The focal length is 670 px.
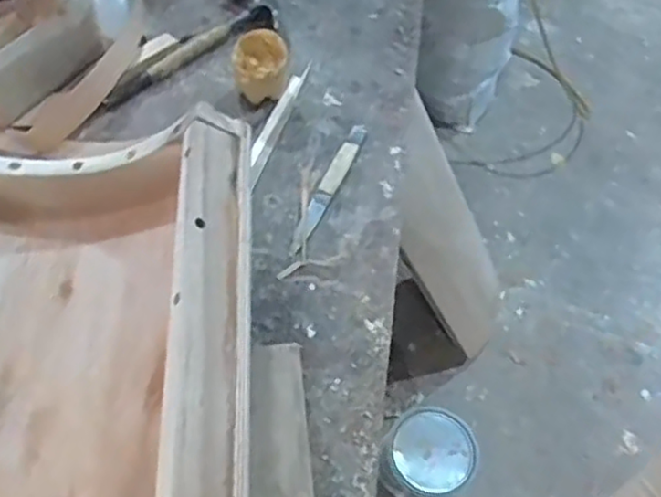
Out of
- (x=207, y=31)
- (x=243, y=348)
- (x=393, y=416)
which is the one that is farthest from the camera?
(x=393, y=416)

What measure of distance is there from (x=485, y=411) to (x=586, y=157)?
0.839 m

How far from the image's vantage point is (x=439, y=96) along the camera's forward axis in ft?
6.033

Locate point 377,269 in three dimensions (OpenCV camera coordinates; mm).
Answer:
(43, 19, 603)

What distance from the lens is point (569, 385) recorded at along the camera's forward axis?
145.5 centimetres

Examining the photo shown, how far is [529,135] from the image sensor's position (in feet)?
6.077

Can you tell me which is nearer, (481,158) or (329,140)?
(329,140)

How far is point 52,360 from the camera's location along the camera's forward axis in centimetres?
52.6

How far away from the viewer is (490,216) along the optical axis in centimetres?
170.4

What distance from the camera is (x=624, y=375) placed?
1478mm

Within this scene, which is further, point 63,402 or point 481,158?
point 481,158

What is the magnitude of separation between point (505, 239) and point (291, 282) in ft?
3.883

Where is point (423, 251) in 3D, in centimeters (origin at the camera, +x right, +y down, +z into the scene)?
(16.7, 0.6, 120.3)

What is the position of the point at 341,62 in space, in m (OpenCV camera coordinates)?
(0.013, -0.208, 0.747)

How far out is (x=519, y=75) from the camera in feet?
6.533

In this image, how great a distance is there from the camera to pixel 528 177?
1774mm

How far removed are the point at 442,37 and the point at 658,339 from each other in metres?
0.898

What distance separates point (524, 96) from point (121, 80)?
1493 millimetres

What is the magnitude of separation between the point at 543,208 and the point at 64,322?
142.9cm

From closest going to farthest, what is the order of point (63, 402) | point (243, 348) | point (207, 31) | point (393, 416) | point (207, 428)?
point (207, 428) < point (243, 348) < point (63, 402) < point (207, 31) < point (393, 416)

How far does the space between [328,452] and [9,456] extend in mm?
231

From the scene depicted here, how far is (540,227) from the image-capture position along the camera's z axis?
170.5 cm

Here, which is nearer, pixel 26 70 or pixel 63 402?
pixel 63 402
